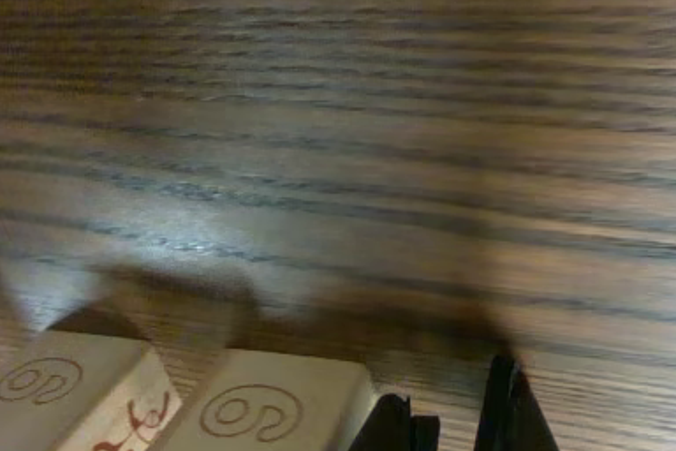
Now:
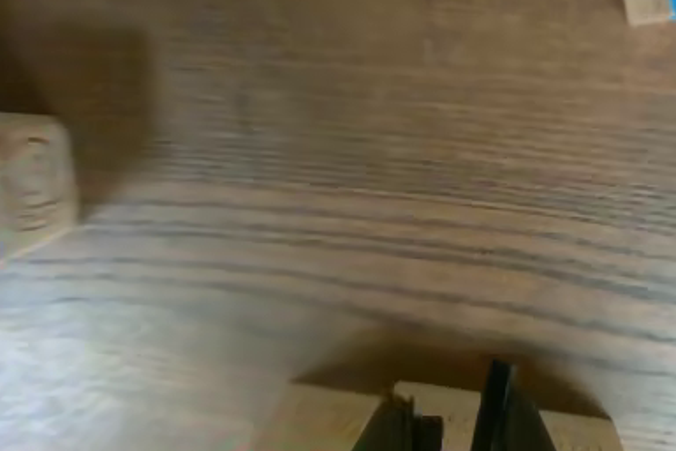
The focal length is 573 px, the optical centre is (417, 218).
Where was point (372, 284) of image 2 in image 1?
out of view
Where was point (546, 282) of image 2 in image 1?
[99, 185]
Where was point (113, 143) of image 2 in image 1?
out of view
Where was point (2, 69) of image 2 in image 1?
out of view
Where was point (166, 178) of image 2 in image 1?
out of view
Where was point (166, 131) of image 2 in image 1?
out of view
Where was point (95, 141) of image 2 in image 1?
out of view
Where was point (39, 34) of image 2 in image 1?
out of view
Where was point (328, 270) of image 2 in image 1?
out of view
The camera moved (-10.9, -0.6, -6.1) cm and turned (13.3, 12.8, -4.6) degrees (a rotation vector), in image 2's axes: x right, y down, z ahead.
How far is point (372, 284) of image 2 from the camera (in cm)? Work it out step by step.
Match in image 1: out of view, so can't triangulate
Depth ≈ 15.0 cm
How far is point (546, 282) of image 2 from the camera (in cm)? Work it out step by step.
Match in image 1: (99, 185)
Lens distortion: small
Corrected for the turn = (99, 185) rotated by (-13.3, -12.8, 4.6) degrees = (-101, 289)
Parallax in x = -101 − 546 = -647 px
Pixels from centre = -101 − 417 = -518 px
Depth = (focal length × move right − pixels from centre × move ahead) ÷ parallax = (573 × (-10.9) − (-518) × (-6.1)) ÷ (-647) = (-6245.7 − 3159.8) ÷ (-647) = -9405.5 ÷ (-647) = 14.5 cm
